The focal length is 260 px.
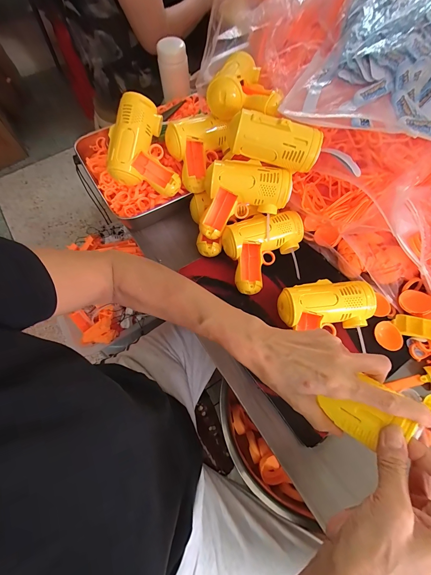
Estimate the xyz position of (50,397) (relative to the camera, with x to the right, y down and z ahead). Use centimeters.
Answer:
(-11.9, 7.9, 19.0)

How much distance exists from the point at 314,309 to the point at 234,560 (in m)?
0.399

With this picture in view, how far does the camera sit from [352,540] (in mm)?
185

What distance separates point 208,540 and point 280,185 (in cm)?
55.1

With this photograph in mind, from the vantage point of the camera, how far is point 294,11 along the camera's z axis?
353mm

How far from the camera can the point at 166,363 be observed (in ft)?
1.614

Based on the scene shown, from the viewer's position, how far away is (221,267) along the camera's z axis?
1.483ft

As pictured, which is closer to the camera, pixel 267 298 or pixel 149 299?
pixel 149 299

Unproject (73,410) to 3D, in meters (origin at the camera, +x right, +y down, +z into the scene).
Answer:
(-0.108, 0.093, 0.199)

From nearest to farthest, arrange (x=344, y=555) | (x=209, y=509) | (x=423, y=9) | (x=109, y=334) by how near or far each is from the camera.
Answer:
(x=344, y=555), (x=423, y=9), (x=209, y=509), (x=109, y=334)

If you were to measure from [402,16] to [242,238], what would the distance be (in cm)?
34.6

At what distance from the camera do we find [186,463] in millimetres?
337

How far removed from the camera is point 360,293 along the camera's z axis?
1.232ft

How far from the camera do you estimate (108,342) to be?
2.020ft

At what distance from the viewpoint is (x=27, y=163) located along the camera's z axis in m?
1.524

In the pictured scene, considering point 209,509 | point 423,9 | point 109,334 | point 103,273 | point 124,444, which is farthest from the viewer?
point 109,334

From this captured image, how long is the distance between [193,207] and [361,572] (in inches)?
18.07

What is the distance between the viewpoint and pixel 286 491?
1.610ft

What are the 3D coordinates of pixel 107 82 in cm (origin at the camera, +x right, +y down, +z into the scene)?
(-37.3, -71.2, 91.3)

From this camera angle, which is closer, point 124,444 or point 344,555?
point 344,555

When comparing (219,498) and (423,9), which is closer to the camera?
(423,9)

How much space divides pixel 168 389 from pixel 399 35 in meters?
0.606

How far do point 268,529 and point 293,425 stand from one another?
0.216 metres
